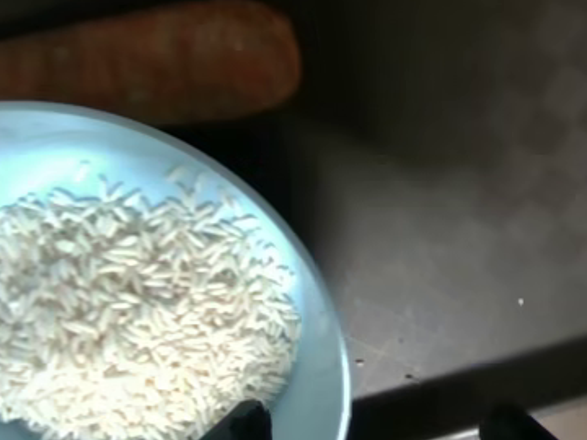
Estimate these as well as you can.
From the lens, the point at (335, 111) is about 0.144 m away.
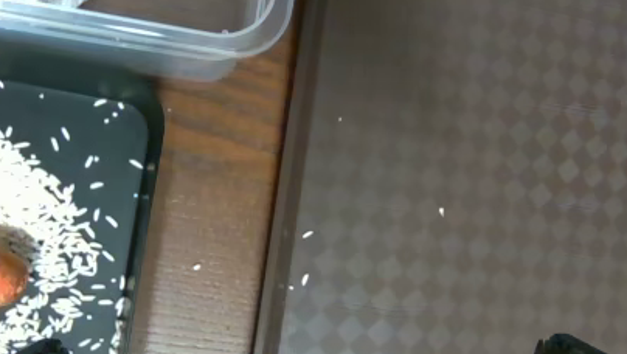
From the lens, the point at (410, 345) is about 0.282 m away.
